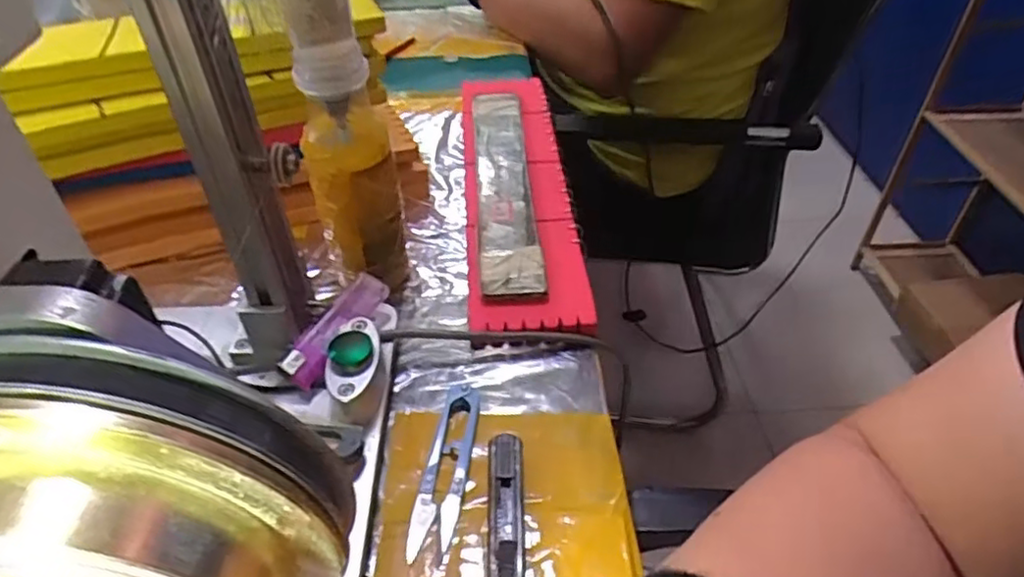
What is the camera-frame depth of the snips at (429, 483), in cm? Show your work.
Edges: (460, 385), (410, 564)
Real size parallel to the image plane: about 9.9 cm
Size in the image = sqrt((460 - 410)^2 + (564 - 385)^2) = 186 px
Focal length: about 670 px
Depth = focal length * real size / size in the image = 670 * 9.9 / 186 = 35.7 cm
